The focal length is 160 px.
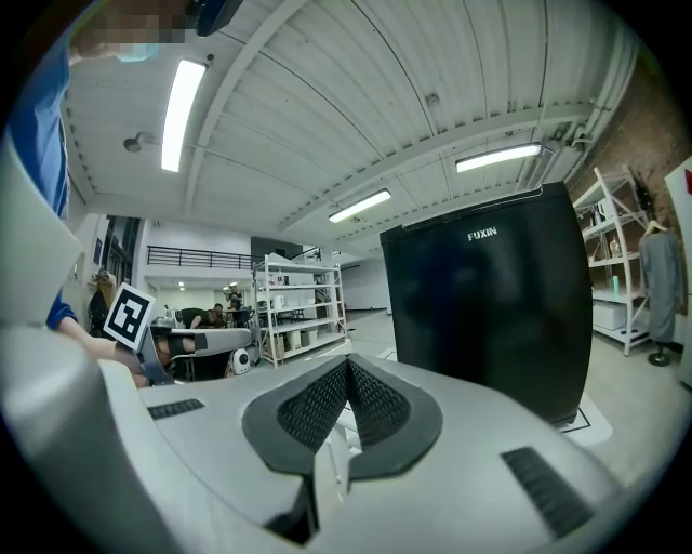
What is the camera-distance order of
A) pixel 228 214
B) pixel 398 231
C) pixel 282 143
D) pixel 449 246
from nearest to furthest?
pixel 449 246
pixel 398 231
pixel 282 143
pixel 228 214

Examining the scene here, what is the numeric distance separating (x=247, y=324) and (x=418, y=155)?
5527 mm

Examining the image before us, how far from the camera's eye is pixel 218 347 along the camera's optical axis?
15.2 cm

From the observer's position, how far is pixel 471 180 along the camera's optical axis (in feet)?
7.527

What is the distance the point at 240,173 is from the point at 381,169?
1916mm

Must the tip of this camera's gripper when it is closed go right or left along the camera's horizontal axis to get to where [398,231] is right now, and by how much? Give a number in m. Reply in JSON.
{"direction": "right", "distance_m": 0.115}

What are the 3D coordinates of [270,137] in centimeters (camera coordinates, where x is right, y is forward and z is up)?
(-86.3, 136.2, 150.3)

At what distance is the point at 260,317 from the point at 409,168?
12.573ft

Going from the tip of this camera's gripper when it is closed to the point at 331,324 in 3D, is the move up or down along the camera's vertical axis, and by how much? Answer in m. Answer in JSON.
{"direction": "down", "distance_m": 1.214}

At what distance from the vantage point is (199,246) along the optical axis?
462.0 centimetres

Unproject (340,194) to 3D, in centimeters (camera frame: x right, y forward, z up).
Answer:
(-15.4, 239.2, 127.3)

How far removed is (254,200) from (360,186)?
1.791 meters

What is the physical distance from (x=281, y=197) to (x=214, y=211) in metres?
1.329

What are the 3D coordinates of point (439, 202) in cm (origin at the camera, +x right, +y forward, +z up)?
(195.1, 312.1, 158.3)

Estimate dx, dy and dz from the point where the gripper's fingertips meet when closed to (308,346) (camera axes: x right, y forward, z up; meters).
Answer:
(-0.820, 2.959, -1.379)

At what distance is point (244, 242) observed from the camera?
6.197 m

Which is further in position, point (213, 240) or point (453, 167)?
point (213, 240)

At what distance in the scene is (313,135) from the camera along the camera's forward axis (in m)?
1.455

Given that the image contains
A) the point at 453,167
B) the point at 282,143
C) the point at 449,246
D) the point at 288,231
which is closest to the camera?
the point at 449,246

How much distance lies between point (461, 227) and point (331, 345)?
371.5cm

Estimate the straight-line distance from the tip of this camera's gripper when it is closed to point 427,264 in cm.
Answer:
27.2

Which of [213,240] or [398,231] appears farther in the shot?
[213,240]

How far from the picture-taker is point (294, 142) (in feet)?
4.913

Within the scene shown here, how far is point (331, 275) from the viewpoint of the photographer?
165.63 inches

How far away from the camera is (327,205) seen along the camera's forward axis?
2.669 meters

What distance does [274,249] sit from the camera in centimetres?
653.6

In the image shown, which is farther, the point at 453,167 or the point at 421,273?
the point at 453,167
